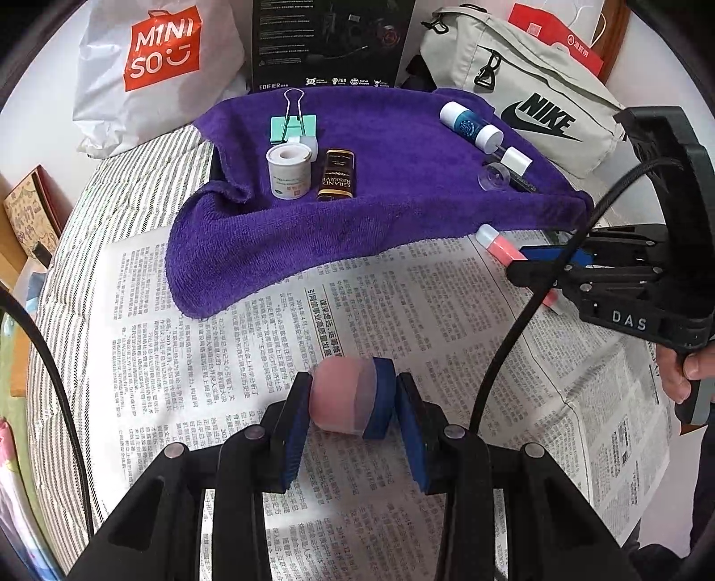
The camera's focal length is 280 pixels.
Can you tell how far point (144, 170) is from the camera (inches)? Depth: 7.5 in.
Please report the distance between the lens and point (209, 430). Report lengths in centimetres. I'd say 10.7 cm.
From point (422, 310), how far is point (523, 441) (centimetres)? Close to 9.5 cm.
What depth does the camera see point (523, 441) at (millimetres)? Maybe 115 mm.
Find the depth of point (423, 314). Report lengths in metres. Maybe 0.150 m.
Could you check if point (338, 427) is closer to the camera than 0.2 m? Yes.
